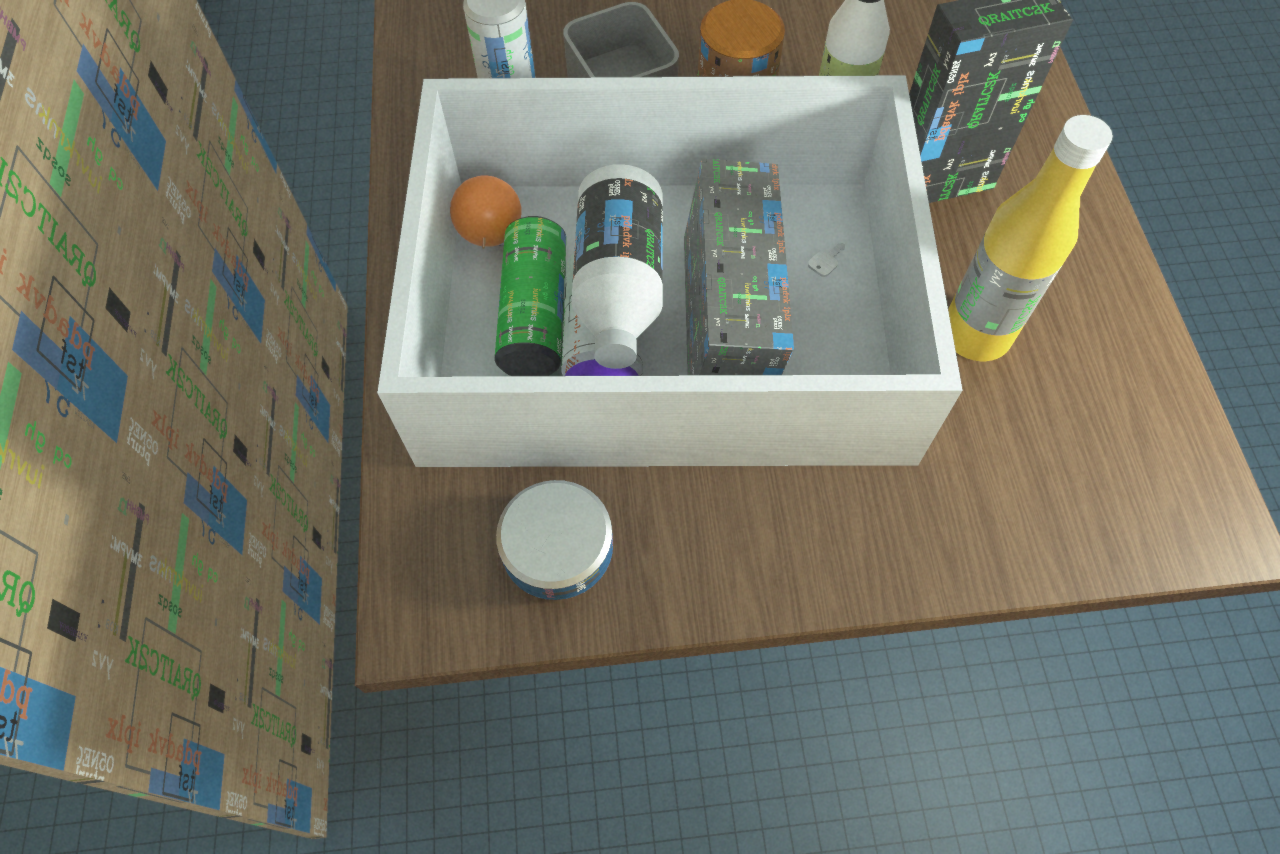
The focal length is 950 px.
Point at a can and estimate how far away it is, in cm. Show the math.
Location: (555, 539)
Endpoints: (546, 481), (563, 598)
Size in pixels = √((563 - 546)² + (598 - 481)²) = 118 px
Real size ≈ 8.8 cm
Distance from the camera = focal length · real size / size in pixels = 950 · 8.8 / 118 = 70.8 cm
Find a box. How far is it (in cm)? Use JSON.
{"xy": [980, 87], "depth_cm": 75.5}
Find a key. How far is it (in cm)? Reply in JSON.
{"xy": [825, 261], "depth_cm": 83.9}
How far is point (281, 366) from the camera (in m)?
1.43
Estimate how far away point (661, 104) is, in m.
0.80
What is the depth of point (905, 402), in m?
0.66
